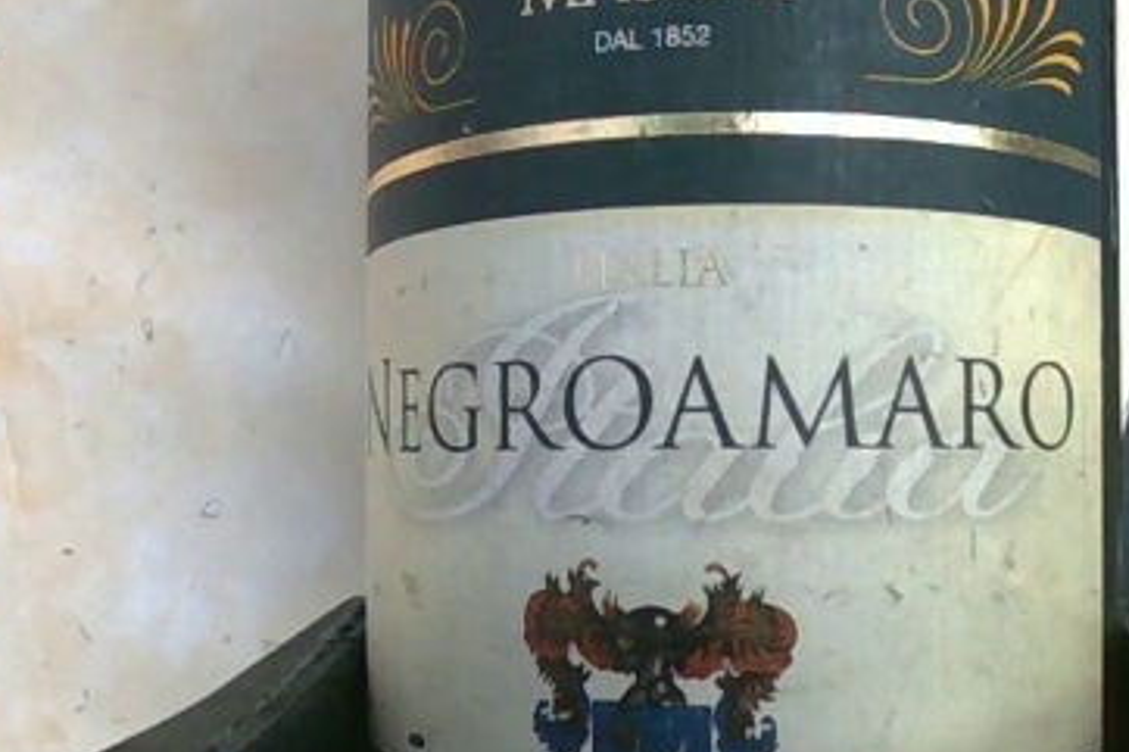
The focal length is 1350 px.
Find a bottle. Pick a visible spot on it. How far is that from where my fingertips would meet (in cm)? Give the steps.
Where the fingertips would meet: pixel (751, 640), depth ≈ 14.9 cm
Bottle: pixel (743, 216), depth ≈ 10.1 cm
Ahead = object depth − fingertip depth = 10.1 − 14.9 = -4.8 cm
Right of the fingertips ≈ -0.1 cm
Down from the fingertips ≈ -3.8 cm
Distance = √(ahead² + right² + down²) = √((-4.8)² + (-0.1)² + (-3.8)²) = 6.1 cm
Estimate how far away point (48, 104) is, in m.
0.201
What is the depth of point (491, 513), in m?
0.106
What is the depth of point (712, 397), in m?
0.101
